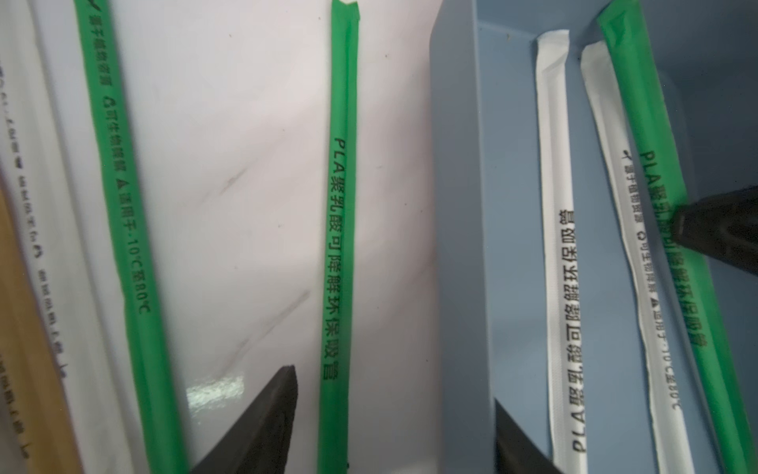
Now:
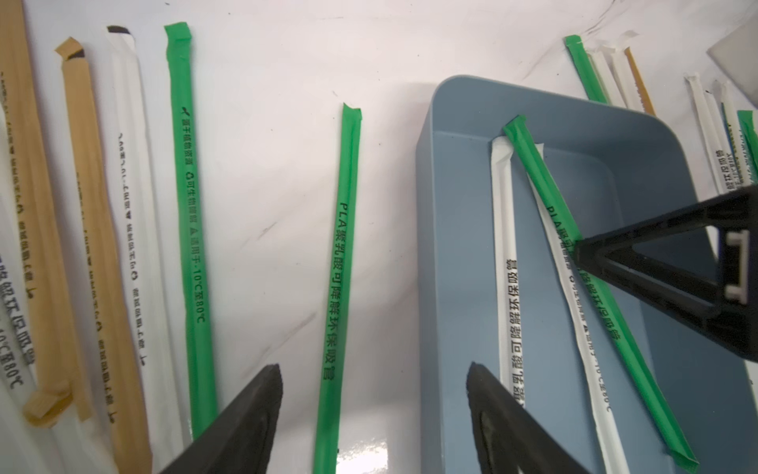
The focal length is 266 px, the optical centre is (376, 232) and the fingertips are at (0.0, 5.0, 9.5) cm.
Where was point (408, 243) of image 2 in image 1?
[429, 193]
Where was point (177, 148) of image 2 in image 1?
[87, 60]
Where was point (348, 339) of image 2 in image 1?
[354, 325]
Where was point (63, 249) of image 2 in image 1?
out of view
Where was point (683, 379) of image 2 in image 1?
out of view
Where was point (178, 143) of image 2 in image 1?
[87, 53]
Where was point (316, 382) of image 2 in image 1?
[315, 383]
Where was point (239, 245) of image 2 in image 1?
[194, 201]
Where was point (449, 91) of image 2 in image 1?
out of view
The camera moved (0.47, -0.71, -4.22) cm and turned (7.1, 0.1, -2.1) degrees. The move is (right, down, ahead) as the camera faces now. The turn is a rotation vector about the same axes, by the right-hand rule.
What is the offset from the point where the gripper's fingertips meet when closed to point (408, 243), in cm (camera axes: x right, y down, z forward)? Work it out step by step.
In image 1: (429, 193)
Lens distortion: small
Without the rotation = (429, 193) rotated by (-7.1, -0.1, 2.1) degrees = (429, 228)
Shift in x = 429 - 408 = 21 px
Pixels from centre = 429 - 376 = 53 px
Depth = (focal length * move right - pixels from centre * move ahead) / shift = (266 * 0.47 - 53 * (-4.22)) / 21 = (125.02 - (-223.66)) / 21 = 348.68 / 21 = 16.6 cm
Right of the camera = (x - centre x) * depth / focal length = (408 - 376) * 16.6 / 266 = 2.0 cm
Down from the camera = (y - centre y) * depth / focal length = (243 - 232) * 16.6 / 266 = 0.7 cm
From the fingertips = (right, down, depth) - fingertips = (2.0, 0.7, 16.6) - (0.0, 5.0, 9.5) = (2.0, -4.3, 7.1) cm
Between the fingers? no
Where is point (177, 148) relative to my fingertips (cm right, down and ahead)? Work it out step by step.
In image 1: (87, 60)
Lens distortion: small
Without the rotation = (87, 60) rotated by (-7.1, -0.1, 2.1) degrees = (112, 94)
Shift in x = 112 - 177 = -65 px
Pixels from centre = 112 - 376 = -264 px
Depth = (focal length * move right - pixels from centre * move ahead) / shift = (266 * 0.47 - (-264) * (-4.22)) / (-65) = (125.02 - 1114.08) / (-65) = -989.06 / (-65) = 15.2 cm
Right of the camera ≈ -11.4 cm
Down from the camera ≈ -4.5 cm
From the fingertips = (right, down, depth) - fingertips = (-11.4, -4.5, 15.2) - (0.0, 5.0, 9.5) = (-11.4, -9.5, 5.7) cm
Between the fingers? no
